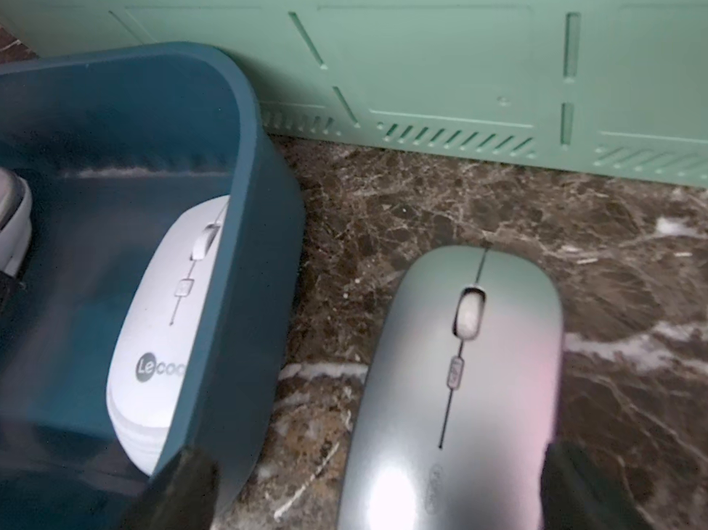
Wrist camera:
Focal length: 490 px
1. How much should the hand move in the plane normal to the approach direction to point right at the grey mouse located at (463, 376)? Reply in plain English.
Aligning the claw with the grey mouse located at (463, 376) in the gripper's own frame takes 2.6 cm to the right and 2.0 cm down.
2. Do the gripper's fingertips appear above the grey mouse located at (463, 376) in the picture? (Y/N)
N.
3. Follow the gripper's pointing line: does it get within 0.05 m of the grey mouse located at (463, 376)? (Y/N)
Y
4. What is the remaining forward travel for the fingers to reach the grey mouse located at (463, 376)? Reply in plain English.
For the fingertips to be even with the grey mouse located at (463, 376), the arm must advance 4.4 cm.
